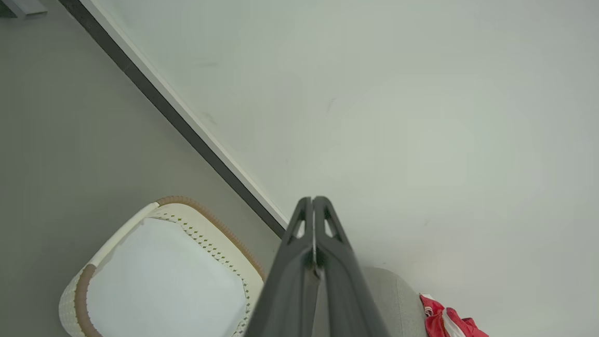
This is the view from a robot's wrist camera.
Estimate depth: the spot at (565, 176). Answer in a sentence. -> The estimated depth of the spot at (565, 176) from the camera is 21.7 inches.
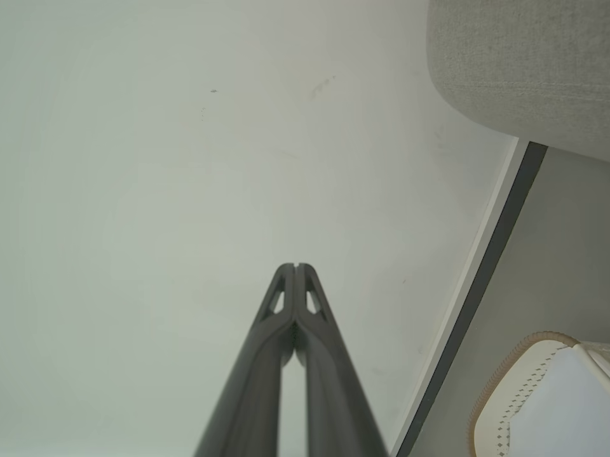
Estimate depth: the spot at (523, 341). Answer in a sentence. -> The estimated depth of the spot at (523, 341) from the camera is 16.6 inches.
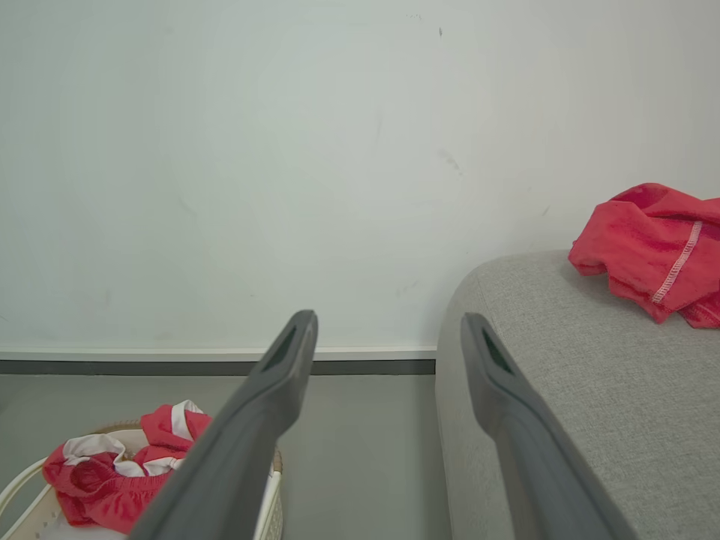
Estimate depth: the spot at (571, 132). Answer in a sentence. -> The estimated depth of the spot at (571, 132) from the camera is 20.7 inches.
